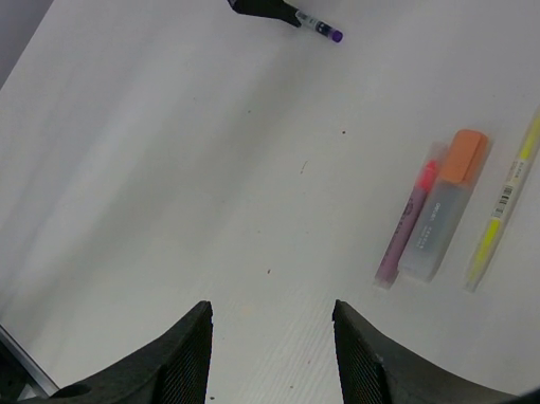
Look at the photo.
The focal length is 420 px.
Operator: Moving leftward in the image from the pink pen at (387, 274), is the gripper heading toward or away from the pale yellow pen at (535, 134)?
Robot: away from
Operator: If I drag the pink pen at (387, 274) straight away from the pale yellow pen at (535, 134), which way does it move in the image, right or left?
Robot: left
